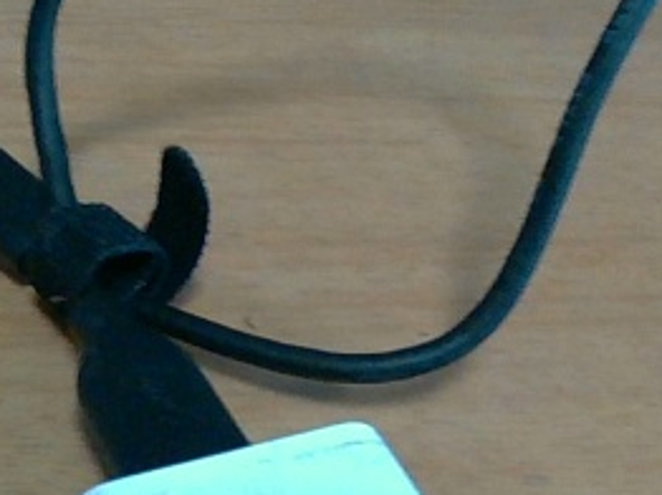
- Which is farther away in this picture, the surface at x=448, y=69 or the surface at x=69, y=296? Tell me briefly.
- My answer is the surface at x=448, y=69.
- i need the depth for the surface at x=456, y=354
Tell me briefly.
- The camera is 0.141 metres from the surface at x=456, y=354.
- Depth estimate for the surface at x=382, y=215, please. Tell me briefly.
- Close to 0.178 metres.
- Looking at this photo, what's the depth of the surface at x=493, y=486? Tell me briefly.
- Looks like 0.130 metres.
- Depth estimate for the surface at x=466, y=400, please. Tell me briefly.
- It's about 0.143 metres away.
